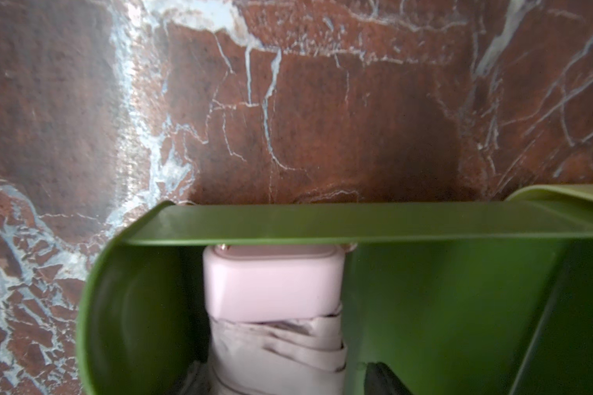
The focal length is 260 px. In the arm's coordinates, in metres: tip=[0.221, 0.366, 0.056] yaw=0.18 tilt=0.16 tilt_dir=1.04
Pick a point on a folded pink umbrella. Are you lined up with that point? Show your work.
Folded pink umbrella: at (276, 351)
Where the gripper would land: (286, 368)
Error right in the picture: about -0.004 m
Error up in the picture: about 0.007 m
Picture right, in the arm's axes = (cos(yaw), sin(yaw)) = (cos(0.18), sin(0.18)) = (0.984, 0.179)
Picture up, in the arm's axes = (-sin(yaw), cos(yaw)) = (-0.179, 0.984)
Move = error right * picture right + error up * picture up = -0.004 * (0.984, 0.179) + 0.007 * (-0.179, 0.984) = (-0.005, 0.006) m
New position = tip + move = (0.221, 0.366) + (-0.005, 0.006) = (0.216, 0.372) m
Distance to move = sqrt((-0.005)^2 + 0.006^2) = 0.008 m
Lined up (within 0.02 m)? 0.008 < 0.02, so yes
